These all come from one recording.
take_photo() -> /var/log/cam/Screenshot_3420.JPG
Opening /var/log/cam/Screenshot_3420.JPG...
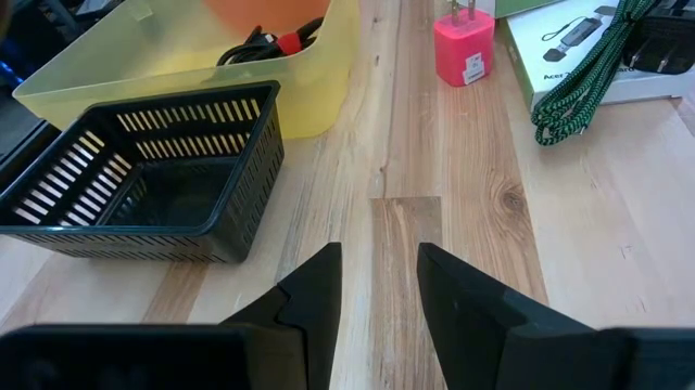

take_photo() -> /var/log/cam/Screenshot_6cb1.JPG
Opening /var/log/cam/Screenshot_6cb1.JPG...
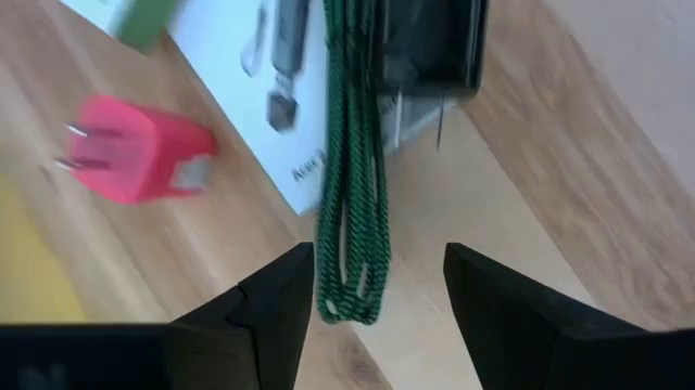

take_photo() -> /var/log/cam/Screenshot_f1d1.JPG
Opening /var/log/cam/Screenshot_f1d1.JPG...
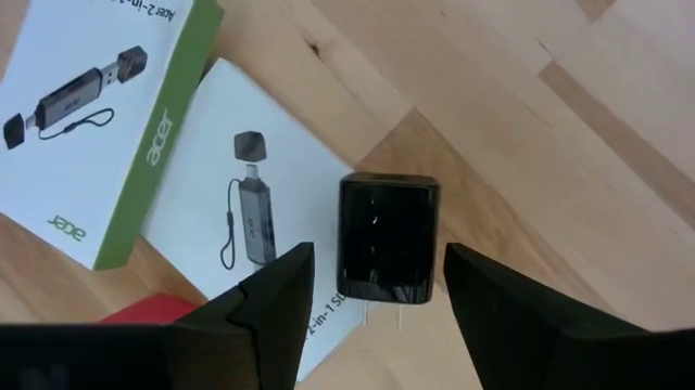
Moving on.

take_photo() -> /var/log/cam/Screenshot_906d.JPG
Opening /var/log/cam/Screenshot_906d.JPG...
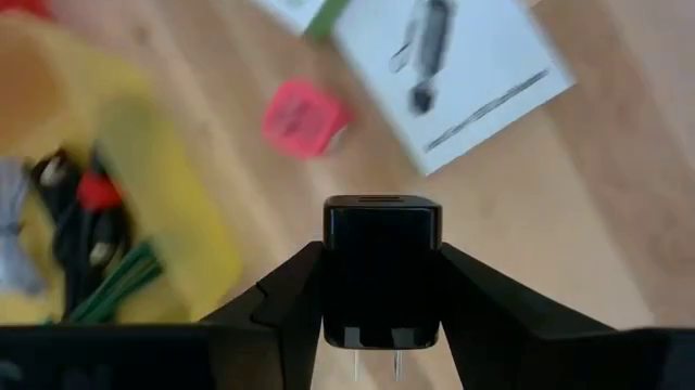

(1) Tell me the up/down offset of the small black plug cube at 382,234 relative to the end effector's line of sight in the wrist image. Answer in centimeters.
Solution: up by 1.5
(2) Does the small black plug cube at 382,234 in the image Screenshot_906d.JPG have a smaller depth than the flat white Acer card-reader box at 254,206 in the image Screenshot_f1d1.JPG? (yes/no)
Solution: yes
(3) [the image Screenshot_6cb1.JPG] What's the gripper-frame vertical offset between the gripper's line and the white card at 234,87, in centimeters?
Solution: up by 4.9
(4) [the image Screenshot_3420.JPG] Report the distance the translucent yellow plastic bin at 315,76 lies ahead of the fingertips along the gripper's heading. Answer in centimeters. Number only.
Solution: 13.6
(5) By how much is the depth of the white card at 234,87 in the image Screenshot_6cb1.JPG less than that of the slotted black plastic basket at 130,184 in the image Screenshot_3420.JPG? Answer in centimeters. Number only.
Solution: 12.6
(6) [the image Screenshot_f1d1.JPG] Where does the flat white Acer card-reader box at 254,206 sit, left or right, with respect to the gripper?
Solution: left
